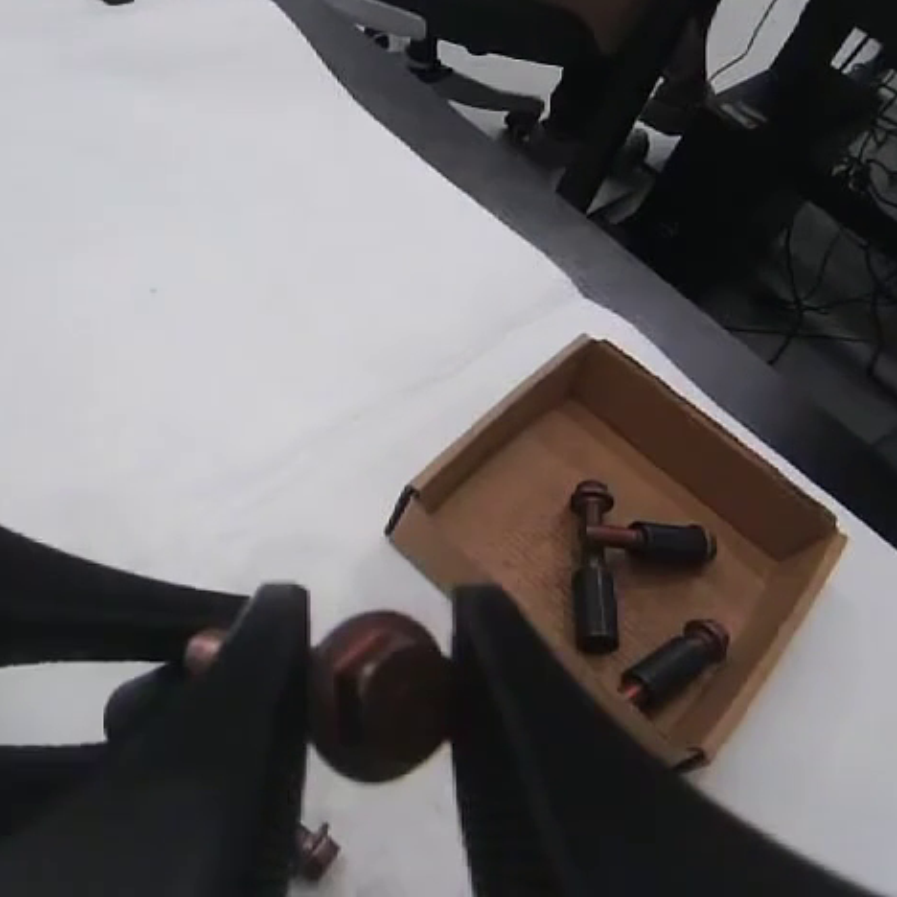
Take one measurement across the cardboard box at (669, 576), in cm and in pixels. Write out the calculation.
True size ~ 15.5 cm
Opposite edges: (477, 426), (774, 658)
Size in pixels = sqrt((774 - 477)**2 + (658 - 426)**2) = 377 px
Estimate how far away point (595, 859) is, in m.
0.064
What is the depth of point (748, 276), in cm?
188.7
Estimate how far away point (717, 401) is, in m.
0.543
